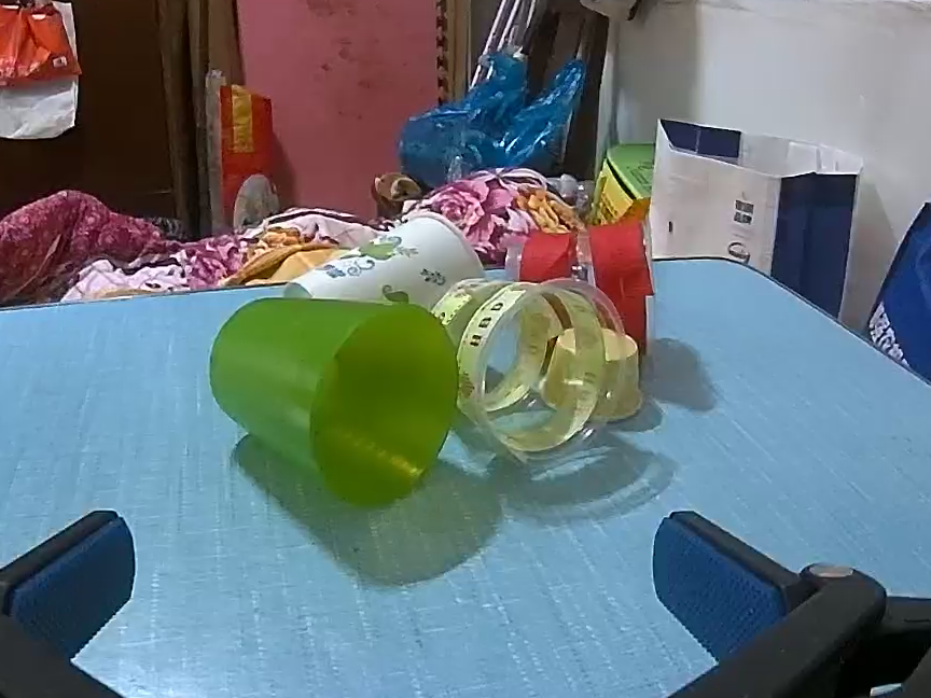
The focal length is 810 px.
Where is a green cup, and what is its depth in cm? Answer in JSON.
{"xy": [347, 390], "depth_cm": 27.4}
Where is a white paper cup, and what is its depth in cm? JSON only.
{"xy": [419, 259], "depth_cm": 37.8}
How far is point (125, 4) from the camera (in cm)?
224.2
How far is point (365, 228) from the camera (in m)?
1.363
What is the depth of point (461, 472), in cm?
32.1
